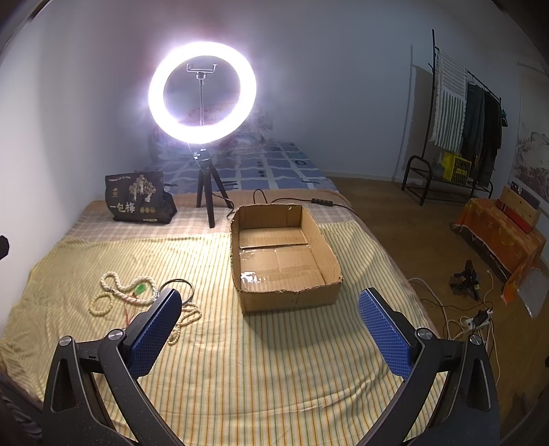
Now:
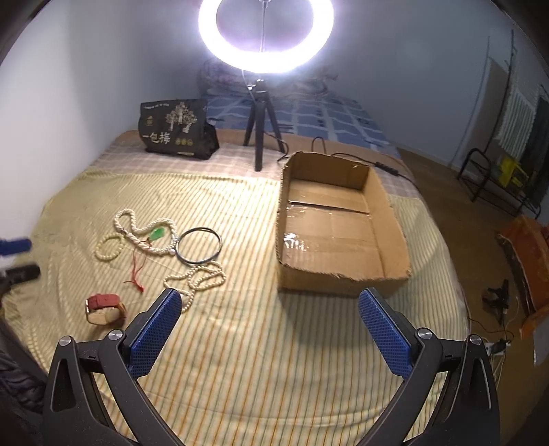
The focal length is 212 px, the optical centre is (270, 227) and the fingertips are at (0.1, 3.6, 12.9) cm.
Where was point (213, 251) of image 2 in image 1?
[188, 295]
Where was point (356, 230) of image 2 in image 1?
[298, 259]
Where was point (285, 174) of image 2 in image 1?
[233, 227]
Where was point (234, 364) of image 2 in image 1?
[222, 374]
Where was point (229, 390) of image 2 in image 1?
[223, 395]
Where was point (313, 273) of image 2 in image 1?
[263, 292]
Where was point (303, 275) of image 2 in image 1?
[257, 297]
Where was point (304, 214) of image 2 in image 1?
[254, 256]
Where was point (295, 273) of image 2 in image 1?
[251, 296]
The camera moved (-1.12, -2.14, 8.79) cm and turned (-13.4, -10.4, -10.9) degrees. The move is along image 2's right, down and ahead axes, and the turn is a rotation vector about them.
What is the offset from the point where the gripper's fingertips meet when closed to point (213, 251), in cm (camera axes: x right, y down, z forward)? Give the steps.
Match in image 1: (188, 295)
Lens distortion: too large to triangulate
Depth by eye ≈ 29.6 cm
Right of the camera ≈ -8.1 cm
Down from the camera ≈ 3.3 cm
Offset = (right, down, depth) - fingertips = (-8.1, 3.3, 29.6) - (0.1, 3.6, 12.9) = (-8.2, -0.3, 16.7) cm
Between the fingers? no
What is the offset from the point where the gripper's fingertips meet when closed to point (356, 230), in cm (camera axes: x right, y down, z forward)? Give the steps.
Match in image 1: (298, 259)
Lens distortion: too large to triangulate
Depth by eye ≈ 33.1 cm
Right of the camera ≈ 14.3 cm
Down from the camera ≈ 0.5 cm
Offset = (right, down, depth) - fingertips = (14.3, 0.5, 33.1) - (0.1, 3.6, 12.9) = (14.2, -3.1, 20.2) cm
Between the fingers? no
